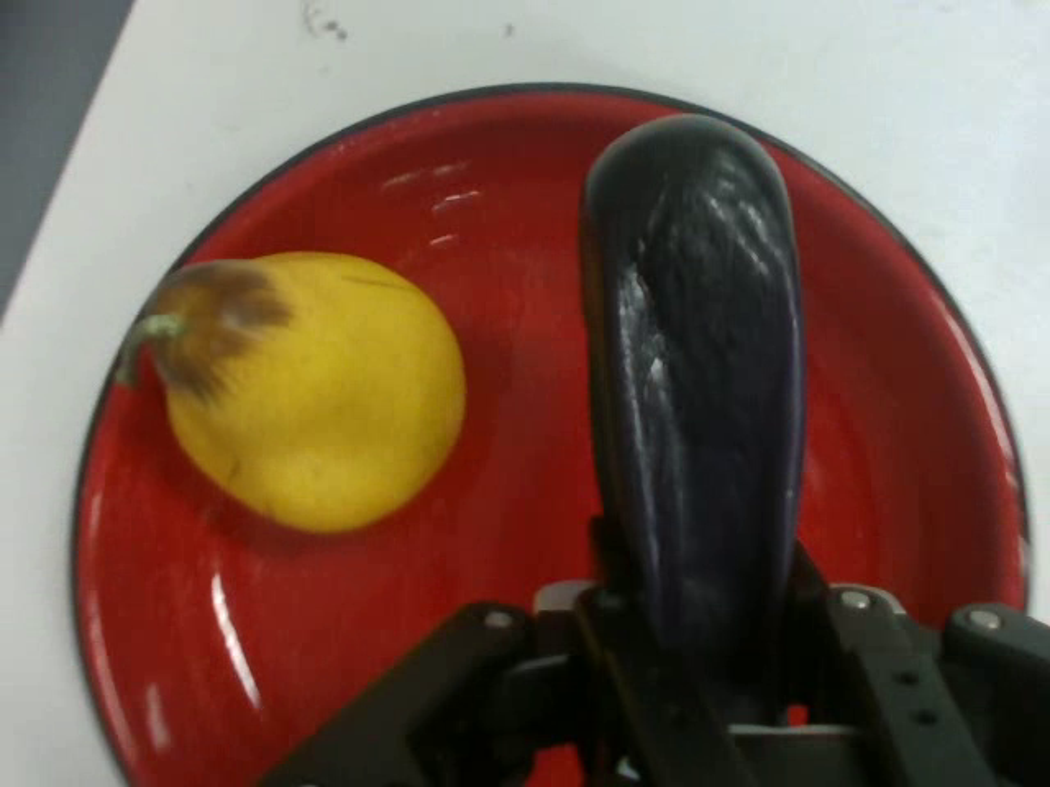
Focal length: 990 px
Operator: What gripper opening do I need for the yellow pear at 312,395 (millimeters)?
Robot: Probably around 73 millimeters.
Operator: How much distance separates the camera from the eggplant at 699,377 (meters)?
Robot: I'd say 0.147 meters.
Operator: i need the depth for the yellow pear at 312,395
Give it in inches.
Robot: Estimated at 9.0 inches.
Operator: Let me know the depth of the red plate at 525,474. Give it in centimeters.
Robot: It's 28.8 centimeters away.
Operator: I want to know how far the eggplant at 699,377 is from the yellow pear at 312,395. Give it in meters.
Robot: I get 0.110 meters.
